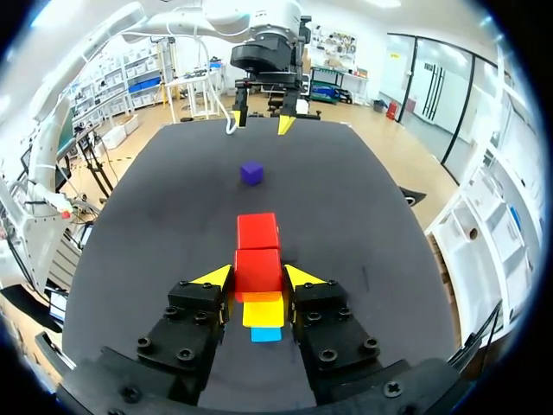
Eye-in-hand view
### Estimate the camera's range to the red cube at (257, 271). Tell me briefly.
Approximately 10.2 cm.

### Compute the depth of the point at (354, 243) in camera coordinates. Tell me briefly.
Looks like 25.4 cm.

### From the viewpoint of this shot, is the point at (282, 349) under 30 cm away? Write 1 for yes and 0 for no.
1

### Need the farther of the point at (295, 205) and the point at (393, 181) from the camera. Tell me briefly.
I'd go with the point at (393, 181).

### Please report the distance between the lens and the point at (384, 101). Tell me briefly.
It's roughly 336.6 cm from the lens.

### How far off is the red cube at (257, 271) from the point at (384, 101)? Tell me briefly.
About 511.4 cm.

### which one is more distant the point at (197, 137) or the point at (244, 59)
Tell me briefly.
The point at (197, 137) is further.

